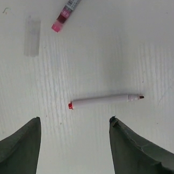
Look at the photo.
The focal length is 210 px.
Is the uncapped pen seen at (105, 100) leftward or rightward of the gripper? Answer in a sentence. The lateral correction needed for the uncapped pen seen at (105, 100) is to the right.
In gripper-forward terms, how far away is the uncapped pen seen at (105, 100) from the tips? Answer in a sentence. The fingertips would come level with the uncapped pen seen at (105, 100) after a forward move of 7.1 centimetres.
